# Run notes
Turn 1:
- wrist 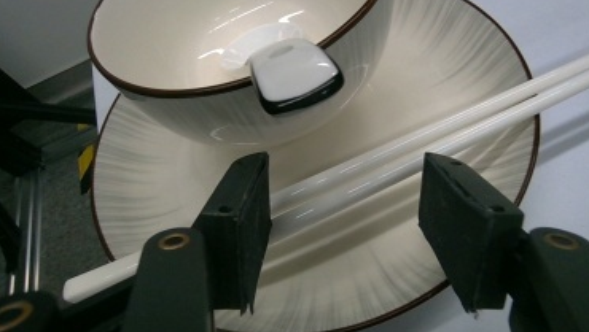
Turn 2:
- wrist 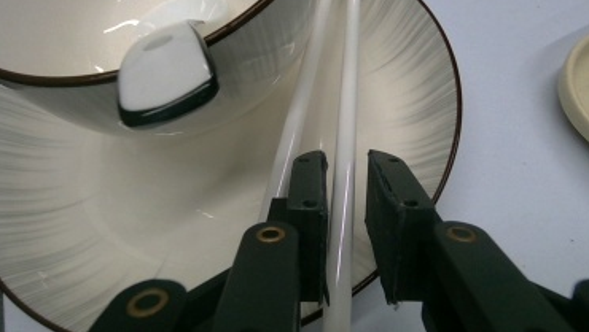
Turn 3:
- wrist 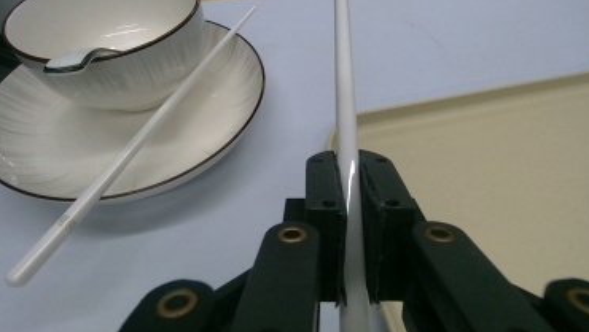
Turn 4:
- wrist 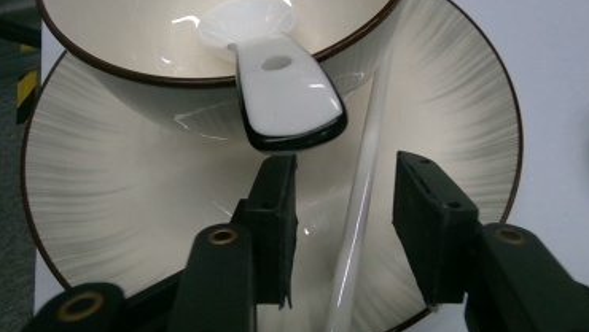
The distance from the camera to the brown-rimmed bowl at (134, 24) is 13.3 cm.
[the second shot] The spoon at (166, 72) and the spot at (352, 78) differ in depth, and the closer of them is the spoon at (166, 72).
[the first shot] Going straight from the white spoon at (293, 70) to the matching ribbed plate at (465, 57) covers 11.0 cm.
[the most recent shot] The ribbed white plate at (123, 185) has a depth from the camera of 14.2 cm.
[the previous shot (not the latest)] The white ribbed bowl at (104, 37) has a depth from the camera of 26.5 cm.
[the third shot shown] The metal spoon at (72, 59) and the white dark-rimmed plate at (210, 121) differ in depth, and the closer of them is the metal spoon.
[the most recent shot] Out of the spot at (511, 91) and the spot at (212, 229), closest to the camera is the spot at (212, 229).
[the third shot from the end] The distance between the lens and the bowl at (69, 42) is 13.5 cm.
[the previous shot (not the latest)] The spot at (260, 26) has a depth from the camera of 33.3 cm.
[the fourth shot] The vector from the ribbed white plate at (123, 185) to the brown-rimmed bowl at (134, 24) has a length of 6.3 cm.
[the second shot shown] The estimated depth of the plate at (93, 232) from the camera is 13.4 cm.
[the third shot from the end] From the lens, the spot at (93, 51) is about 14.1 cm away.
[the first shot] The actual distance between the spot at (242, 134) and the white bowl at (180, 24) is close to 7.9 cm.
